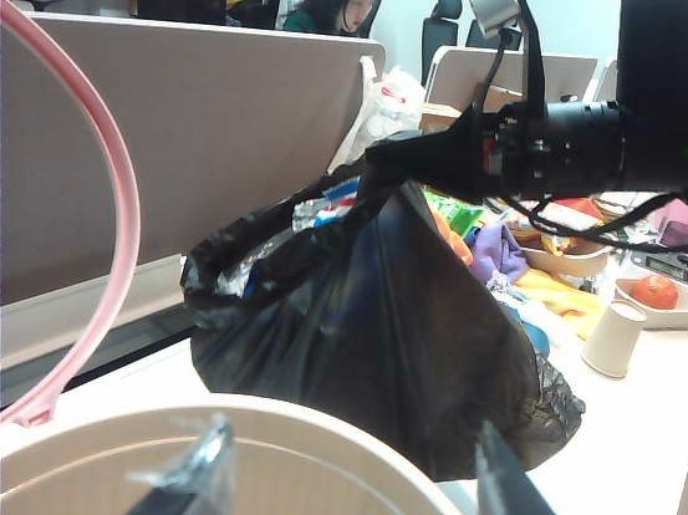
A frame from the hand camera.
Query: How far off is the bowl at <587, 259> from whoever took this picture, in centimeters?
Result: That's 98.0 cm.
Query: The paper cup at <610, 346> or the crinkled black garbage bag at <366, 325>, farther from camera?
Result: The paper cup, by depth.
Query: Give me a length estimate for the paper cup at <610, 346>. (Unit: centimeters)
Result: 11.3 cm, roughly.
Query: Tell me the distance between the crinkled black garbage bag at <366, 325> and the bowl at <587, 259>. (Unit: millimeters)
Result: I get 675 mm.
